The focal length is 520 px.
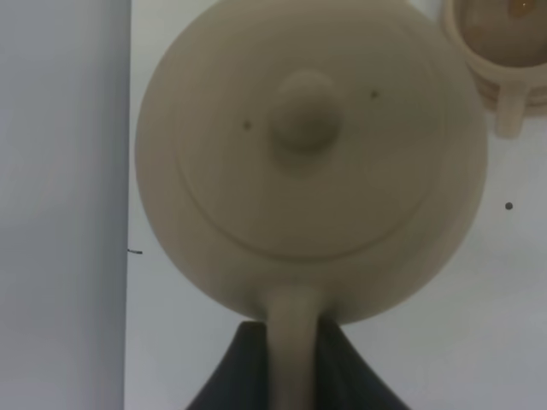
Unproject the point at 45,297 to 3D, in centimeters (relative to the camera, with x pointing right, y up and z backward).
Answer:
(-11.9, -4.9, -27.4)

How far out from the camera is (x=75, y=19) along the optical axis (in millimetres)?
250

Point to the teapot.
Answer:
(308, 163)

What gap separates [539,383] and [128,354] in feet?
0.644

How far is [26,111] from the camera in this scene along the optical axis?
253 mm

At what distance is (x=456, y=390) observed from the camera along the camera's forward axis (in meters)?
0.230

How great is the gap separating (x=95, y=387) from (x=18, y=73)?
167mm

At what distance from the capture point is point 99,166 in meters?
0.266

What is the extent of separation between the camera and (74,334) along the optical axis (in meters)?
0.279

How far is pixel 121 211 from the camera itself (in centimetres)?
26.9

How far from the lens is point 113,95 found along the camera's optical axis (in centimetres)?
26.0

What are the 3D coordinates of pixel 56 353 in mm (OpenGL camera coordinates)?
(-115, -80, -280)

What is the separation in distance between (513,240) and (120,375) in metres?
0.208

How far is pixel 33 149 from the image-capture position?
0.258 metres
